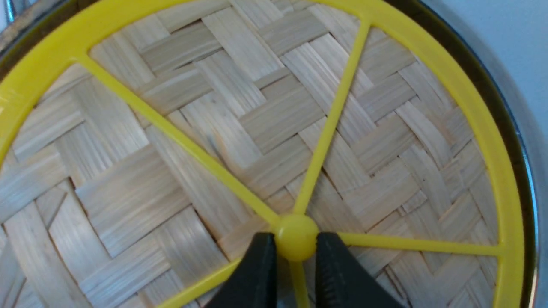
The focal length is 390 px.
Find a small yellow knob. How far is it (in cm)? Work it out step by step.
Position in the image: (296, 230)
Edge pixels: (275, 237), (315, 237)
Apparent span = 315 - 275 = 40 px
Physical span: about 1.2 cm
Distance from the camera = focal length * physical span / apparent span = 390 * 1.2 / 40 = 11.7 cm
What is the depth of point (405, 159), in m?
0.141
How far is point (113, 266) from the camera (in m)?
0.110
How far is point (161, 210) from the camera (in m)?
0.117
